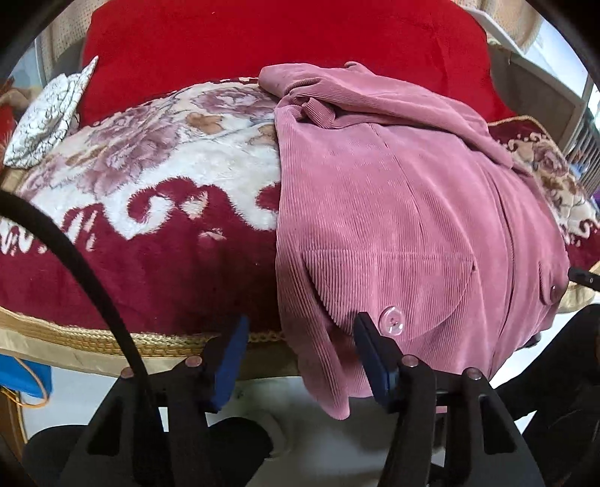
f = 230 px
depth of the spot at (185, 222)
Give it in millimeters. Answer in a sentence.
It's about 140 mm away.

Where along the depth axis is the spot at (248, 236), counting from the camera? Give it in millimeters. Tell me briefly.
Roughly 139 mm from the viewpoint.

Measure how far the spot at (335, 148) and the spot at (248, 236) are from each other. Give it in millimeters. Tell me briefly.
Roughly 106 mm.

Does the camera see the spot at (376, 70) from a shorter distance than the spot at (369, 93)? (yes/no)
No.

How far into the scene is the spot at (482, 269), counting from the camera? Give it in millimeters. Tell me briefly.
135 mm or so.

